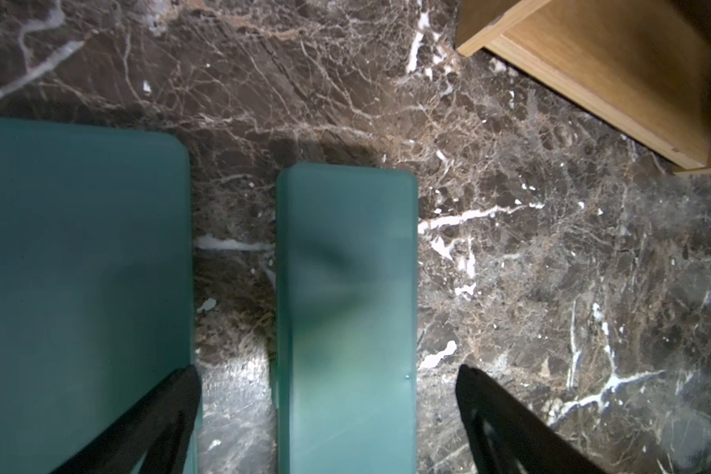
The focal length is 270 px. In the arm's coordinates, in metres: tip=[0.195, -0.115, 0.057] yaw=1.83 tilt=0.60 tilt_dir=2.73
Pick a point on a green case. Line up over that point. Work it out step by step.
Green case: at (347, 209)
Going straight down, the gripper lands at: (311, 355)
Gap right in the picture ≈ 0.017 m
Gap up in the picture ≈ 0.059 m
Picture right, in the arm's axes = (cos(yaw), sin(yaw)) = (cos(1.83), sin(1.83)) = (-0.256, 0.967)
Picture up, in the arm's axes = (-sin(yaw), cos(yaw)) = (-0.967, -0.256)
Move = gap right × picture right + gap up × picture up = 0.017 × (-0.256, 0.967) + 0.059 × (-0.967, -0.256) = (-0.061, 0.001) m
Target = tip + move = (0.195, -0.115) + (-0.061, 0.001) = (0.134, -0.114) m
Distance to move = √((-0.061)² + 0.001²) = 0.061 m
Lined up before the move (within 0.02 m)? 0.061 ≥ 0.02, so no
